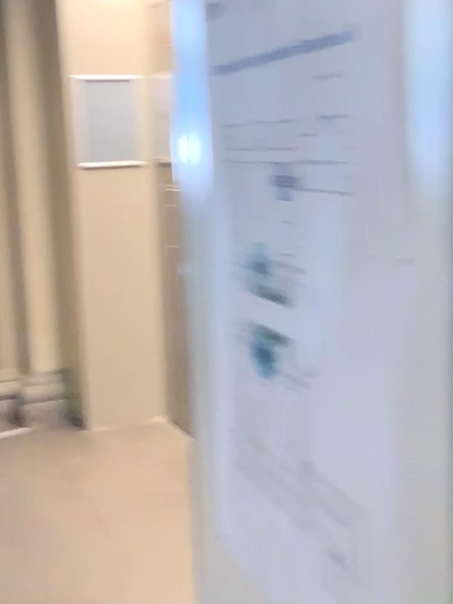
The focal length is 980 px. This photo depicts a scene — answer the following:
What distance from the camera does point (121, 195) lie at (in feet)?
16.3

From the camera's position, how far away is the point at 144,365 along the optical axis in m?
5.07

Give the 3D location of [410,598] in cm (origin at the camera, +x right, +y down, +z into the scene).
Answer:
(24, 39, 129)

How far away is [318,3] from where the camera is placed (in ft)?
4.61

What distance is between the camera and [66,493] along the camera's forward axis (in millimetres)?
4203

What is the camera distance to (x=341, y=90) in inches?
53.5

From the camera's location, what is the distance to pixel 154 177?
496cm

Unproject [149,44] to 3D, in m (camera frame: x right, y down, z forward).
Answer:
(-0.38, -1.28, 4.83)

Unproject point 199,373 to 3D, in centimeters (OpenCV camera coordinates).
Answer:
(-6, 16, 227)

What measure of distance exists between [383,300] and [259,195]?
0.50 meters

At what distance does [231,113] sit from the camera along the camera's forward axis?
1.85 meters

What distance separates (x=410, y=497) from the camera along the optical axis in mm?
1264

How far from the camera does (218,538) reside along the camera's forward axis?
7.16ft
